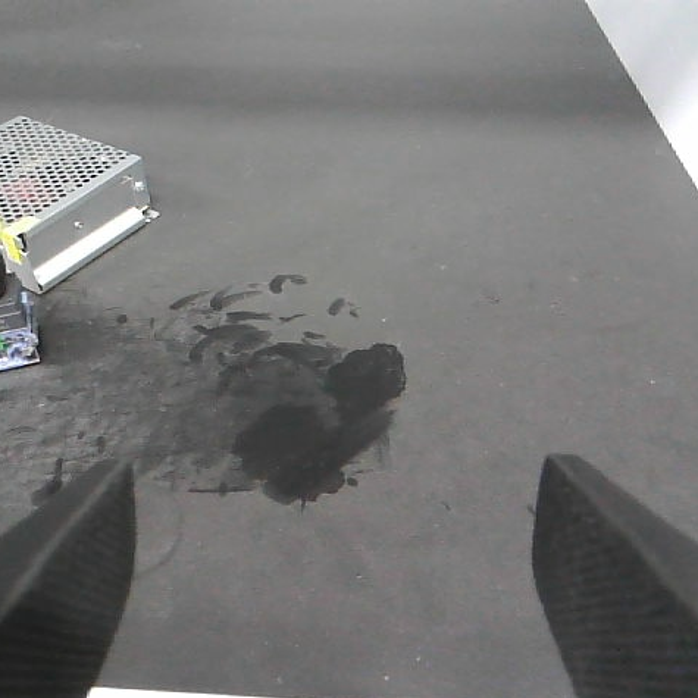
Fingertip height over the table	15.7 cm.
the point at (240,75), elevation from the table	0.0 cm.
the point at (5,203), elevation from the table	3.8 cm.
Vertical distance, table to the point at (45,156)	4.0 cm.
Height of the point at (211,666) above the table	0.0 cm.
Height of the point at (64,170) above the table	3.9 cm.
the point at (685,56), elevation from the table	5.5 cm.
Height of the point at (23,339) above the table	1.7 cm.
